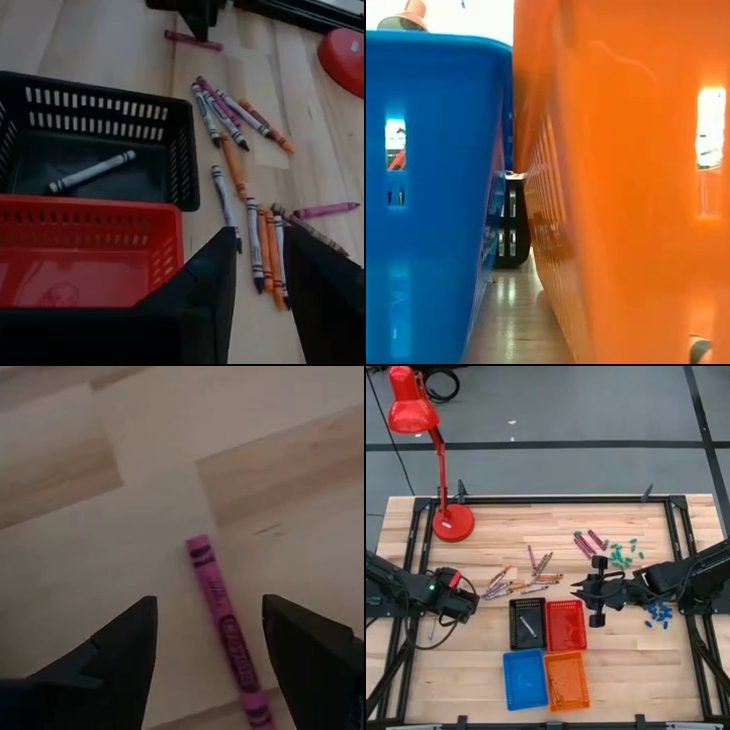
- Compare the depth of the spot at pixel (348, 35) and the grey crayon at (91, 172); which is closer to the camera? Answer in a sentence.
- That would be the grey crayon at (91, 172).
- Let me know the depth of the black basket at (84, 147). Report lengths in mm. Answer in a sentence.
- It's roughly 312 mm from the lens.
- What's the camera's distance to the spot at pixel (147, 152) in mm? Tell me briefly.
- Close to 324 mm.
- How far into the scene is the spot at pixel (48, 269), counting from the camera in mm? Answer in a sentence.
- I'd say 250 mm.
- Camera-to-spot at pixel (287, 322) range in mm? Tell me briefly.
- Roughly 265 mm from the viewpoint.
